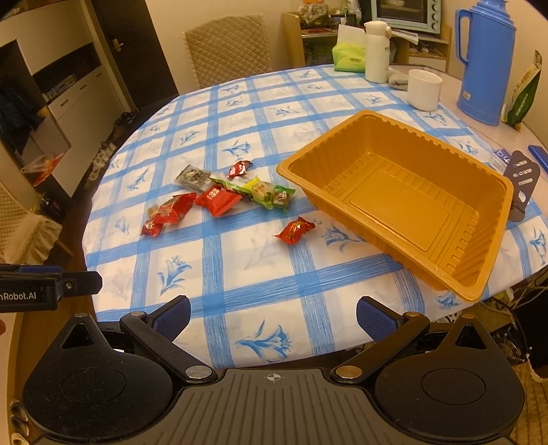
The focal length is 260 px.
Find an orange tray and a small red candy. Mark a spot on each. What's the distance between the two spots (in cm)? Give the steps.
Orange tray: at (431, 206), depth ≈ 31.4 cm
Small red candy: at (295, 229), depth ≈ 30.8 cm
Offset in the image plane ≈ 20.1 cm
Depth offset = 31.4 - 30.8 = 0.6 cm
Distance = √(offset in the image plane² + depth offset²) = √(20.1² + 0.6²) = 20.1 cm
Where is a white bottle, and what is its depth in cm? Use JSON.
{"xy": [377, 31], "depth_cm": 45.9}
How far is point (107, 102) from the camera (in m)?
2.23
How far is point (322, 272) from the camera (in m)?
0.29
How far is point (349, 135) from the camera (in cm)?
36.1
